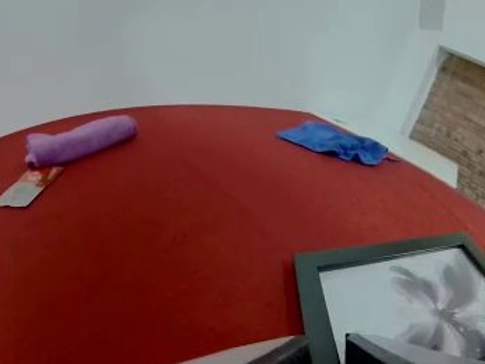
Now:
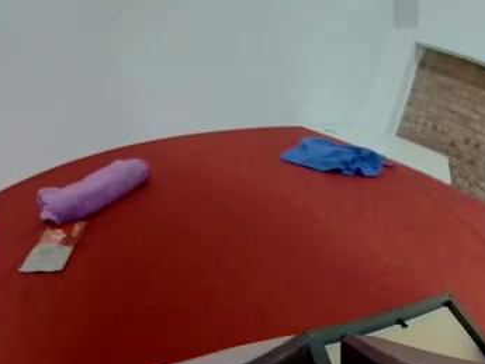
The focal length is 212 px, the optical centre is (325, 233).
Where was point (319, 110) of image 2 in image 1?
[331, 100]
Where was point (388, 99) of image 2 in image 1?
[404, 99]
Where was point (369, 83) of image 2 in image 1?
[386, 81]
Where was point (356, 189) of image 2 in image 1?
[351, 174]
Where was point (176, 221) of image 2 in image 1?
[146, 175]
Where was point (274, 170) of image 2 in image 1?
[266, 144]
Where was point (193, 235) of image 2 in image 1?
[158, 189]
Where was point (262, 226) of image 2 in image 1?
[232, 191]
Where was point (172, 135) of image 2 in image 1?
[173, 103]
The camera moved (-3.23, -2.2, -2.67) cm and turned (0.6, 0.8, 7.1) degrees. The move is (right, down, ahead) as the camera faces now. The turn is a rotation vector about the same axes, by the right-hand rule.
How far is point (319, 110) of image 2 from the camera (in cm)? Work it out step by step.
Match in image 1: (331, 100)
Lens distortion: too large to triangulate
Estimated depth ≈ 88.6 cm
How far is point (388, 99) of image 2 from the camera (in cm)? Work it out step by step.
Match in image 1: (404, 99)
Lens distortion: too large to triangulate
Estimated depth ≈ 126.7 cm
